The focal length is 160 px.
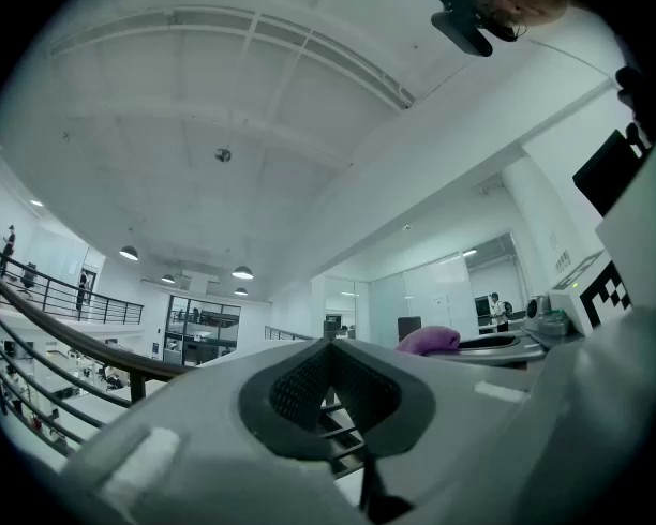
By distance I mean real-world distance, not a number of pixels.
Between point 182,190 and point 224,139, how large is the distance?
5.524ft

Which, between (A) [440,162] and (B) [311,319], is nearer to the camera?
(A) [440,162]

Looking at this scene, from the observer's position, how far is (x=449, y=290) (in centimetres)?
232.7

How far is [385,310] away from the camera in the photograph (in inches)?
138.57

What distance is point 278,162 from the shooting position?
88.69 inches

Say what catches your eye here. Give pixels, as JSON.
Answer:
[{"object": "dark handrail", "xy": [130, 358]}]

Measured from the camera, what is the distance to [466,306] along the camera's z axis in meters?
2.02

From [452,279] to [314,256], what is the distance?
239.5cm

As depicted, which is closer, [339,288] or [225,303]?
[339,288]

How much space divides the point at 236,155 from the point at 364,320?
429.5cm

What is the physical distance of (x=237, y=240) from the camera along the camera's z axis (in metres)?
4.24

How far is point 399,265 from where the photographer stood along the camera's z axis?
3.37m

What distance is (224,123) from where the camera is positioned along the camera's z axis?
1463mm

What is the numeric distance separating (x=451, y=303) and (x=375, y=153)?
2.54 metres

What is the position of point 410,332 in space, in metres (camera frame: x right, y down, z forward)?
(0.616, 0.529, 1.086)

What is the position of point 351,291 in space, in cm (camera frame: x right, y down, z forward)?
(57.6, 73.8, 397.1)

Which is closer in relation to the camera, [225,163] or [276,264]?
[225,163]

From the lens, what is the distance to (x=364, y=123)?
164.9 centimetres
